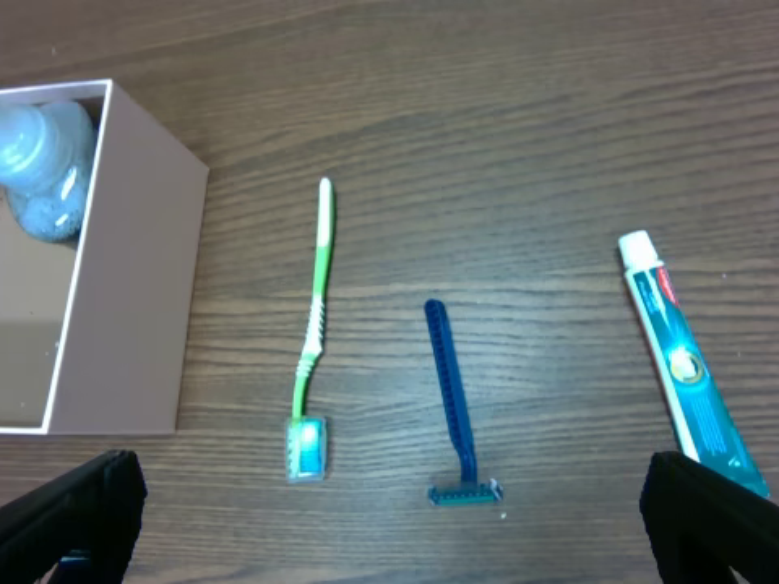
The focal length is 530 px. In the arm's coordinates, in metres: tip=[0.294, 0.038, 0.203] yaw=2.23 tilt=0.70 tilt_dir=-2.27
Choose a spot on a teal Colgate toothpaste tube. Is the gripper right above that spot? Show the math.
Teal Colgate toothpaste tube: pixel (705, 427)
Where the gripper would land: (450, 446)
Error right in the picture: about 0.128 m
Error up in the picture: about 0.012 m
Picture right, in the arm's axes = (cos(yaw), sin(yaw)) = (cos(2.23), sin(2.23)) = (-0.612, 0.790)
Picture up, in the arm's axes = (-sin(yaw), cos(yaw)) = (-0.790, -0.612)
Move = error right * picture right + error up * picture up = 0.128 * (-0.612, 0.790) + 0.012 * (-0.790, -0.612) = (-0.088, 0.094) m
Target = tip + move = (0.294, 0.038) + (-0.088, 0.094) = (0.206, 0.132) m
Length of the move = sqrt((-0.088)^2 + 0.094^2) = 0.129 m
Lined up (within 0.02 m)? 0.129 >= 0.02, so no
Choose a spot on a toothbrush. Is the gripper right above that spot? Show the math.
Toothbrush: pixel (304, 429)
Where the gripper would land: (450, 446)
Error right in the picture: about -0.083 m
Error up in the picture: about 0.009 m
Picture right, in the arm's axes = (cos(yaw), sin(yaw)) = (cos(2.23), sin(2.23)) = (-0.612, 0.790)
Picture up, in the arm's axes = (-sin(yaw), cos(yaw)) = (-0.790, -0.612)
Move = error right * picture right + error up * picture up = -0.083 * (-0.612, 0.790) + 0.009 * (-0.790, -0.612) = (0.044, -0.071) m
Target = tip + move = (0.294, 0.038) + (0.044, -0.071) = (0.338, -0.033) m
Length of the move = sqrt(0.044^2 + (-0.071)^2) = 0.084 m
Lined up (within 0.02 m)? 0.084 >= 0.02, so no
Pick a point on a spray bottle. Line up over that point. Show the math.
Spray bottle: pixel (30, 143)
Where the gripper would land: (450, 446)
Error right in the picture: about -0.189 m
Error up in the picture: about 0.139 m
Picture right, in the arm's axes = (cos(yaw), sin(yaw)) = (cos(2.23), sin(2.23)) = (-0.612, 0.790)
Picture up, in the arm's axes = (-sin(yaw), cos(yaw)) = (-0.790, -0.612)
Move = error right * picture right + error up * picture up = -0.189 * (-0.612, 0.790) + 0.139 * (-0.790, -0.612) = (0.006, -0.234) m
Target = tip + move = (0.294, 0.038) + (0.006, -0.234) = (0.300, -0.196) m
Length of the move = sqrt(0.006^2 + (-0.234)^2) = 0.234 m
Lined up before moving (within 0.02 m)? 0.234 >= 0.02, so no
